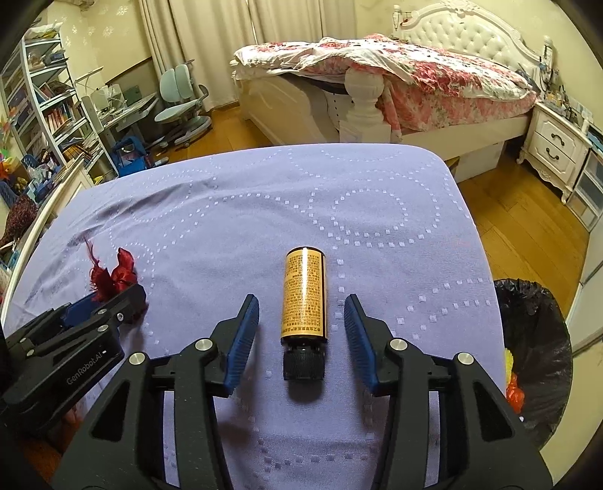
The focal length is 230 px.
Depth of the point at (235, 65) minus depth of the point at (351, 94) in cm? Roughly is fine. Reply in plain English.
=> The depth of the point at (235, 65) exceeds that of the point at (351, 94) by 96 centimeters.
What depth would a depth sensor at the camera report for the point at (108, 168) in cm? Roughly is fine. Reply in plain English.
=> The distance between the camera and the point at (108, 168) comes out to 135 centimeters.
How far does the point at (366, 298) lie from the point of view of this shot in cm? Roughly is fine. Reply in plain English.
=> The point at (366, 298) is at a depth of 12 centimeters.
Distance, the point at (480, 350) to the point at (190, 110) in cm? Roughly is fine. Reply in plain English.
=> A string stretched from the point at (480, 350) to the point at (190, 110) would measure 232 centimeters.
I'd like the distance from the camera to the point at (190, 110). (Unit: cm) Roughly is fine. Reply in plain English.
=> The point at (190, 110) sits 168 centimeters from the camera.
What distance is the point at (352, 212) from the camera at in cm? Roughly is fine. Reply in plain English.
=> The point at (352, 212) sits 17 centimeters from the camera.
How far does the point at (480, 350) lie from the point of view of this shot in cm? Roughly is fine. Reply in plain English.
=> The z-distance from the camera to the point at (480, 350) is 9 centimeters.
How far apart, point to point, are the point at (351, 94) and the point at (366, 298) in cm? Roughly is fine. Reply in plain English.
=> The distance of the point at (351, 94) from the point at (366, 298) is about 50 centimeters.
